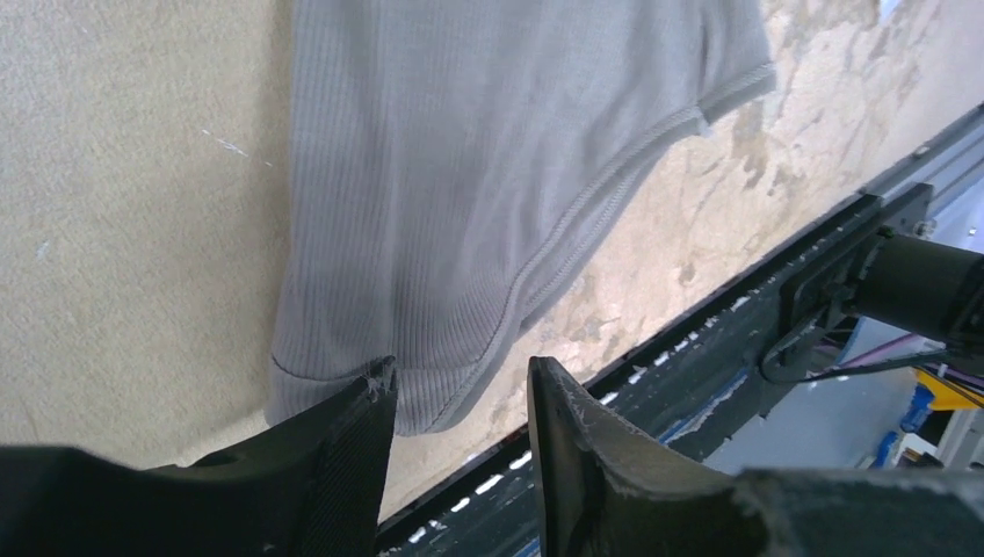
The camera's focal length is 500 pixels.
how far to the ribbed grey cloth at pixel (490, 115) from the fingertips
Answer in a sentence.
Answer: Measured from the fingertips, the ribbed grey cloth at pixel (490, 115) is 3.0 in away.
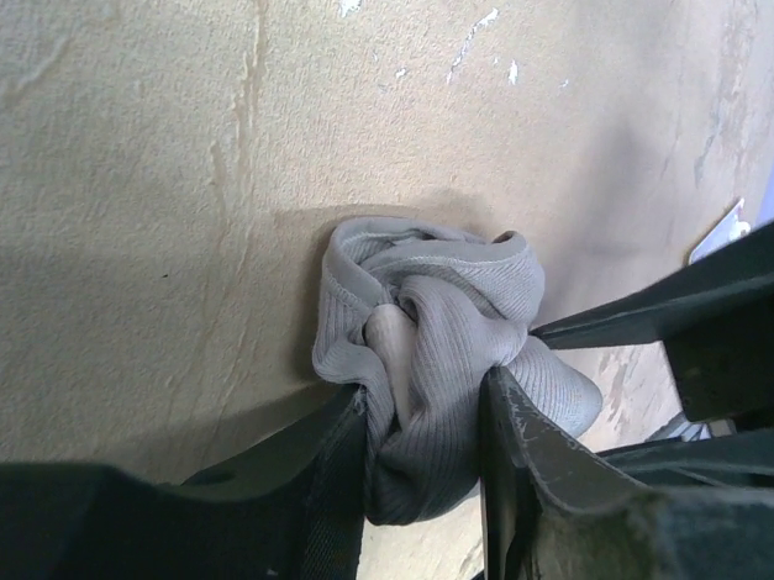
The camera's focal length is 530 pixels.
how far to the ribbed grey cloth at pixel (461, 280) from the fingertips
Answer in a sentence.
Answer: Measured from the fingertips, the ribbed grey cloth at pixel (461, 280) is 1.1 in away.
